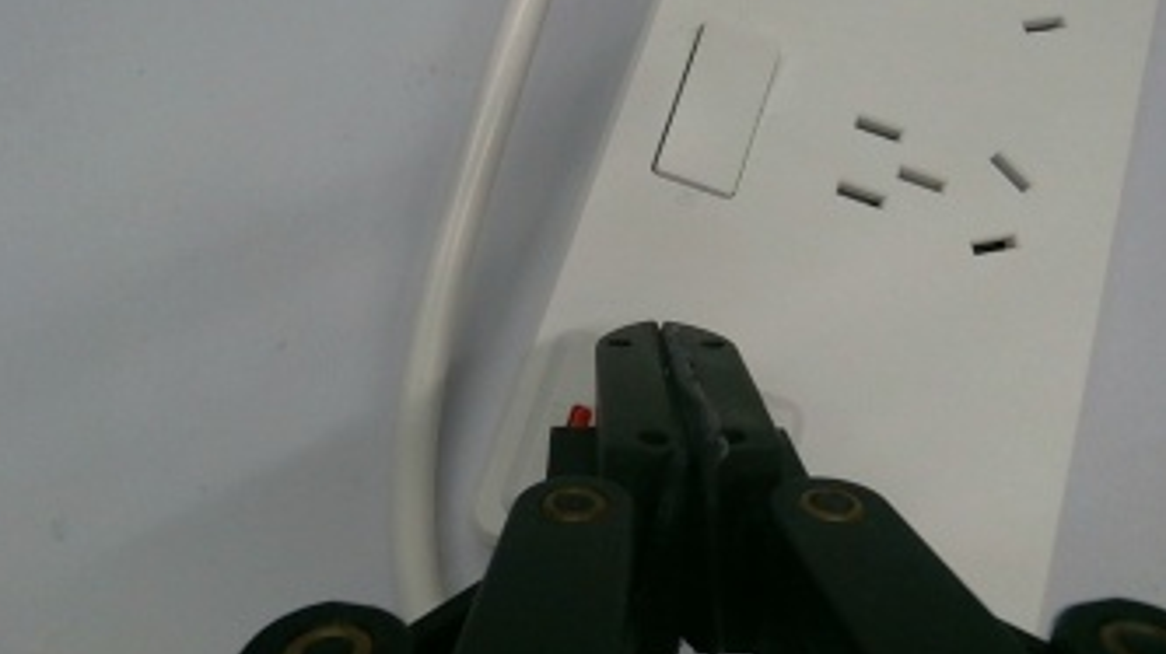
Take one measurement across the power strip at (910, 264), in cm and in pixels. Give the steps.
Physical size ~ 8.3 cm
Opposite edges: (586, 204), (1099, 300)
Apparent size = sqrt((1099 - 586)**2 + (300 - 204)**2) = 522 px
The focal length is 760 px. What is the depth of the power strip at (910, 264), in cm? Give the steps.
Distance = focal length * physical size / apparent size = 760 * 8.3 / 522 = 12.1 cm
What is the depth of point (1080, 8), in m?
0.132
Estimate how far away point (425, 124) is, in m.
0.147
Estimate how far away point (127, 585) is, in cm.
12.5
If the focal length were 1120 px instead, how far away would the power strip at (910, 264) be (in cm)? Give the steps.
Distance = focal length * physical size / apparent size = 1120 * 8.3 / 522 = 17.8 cm
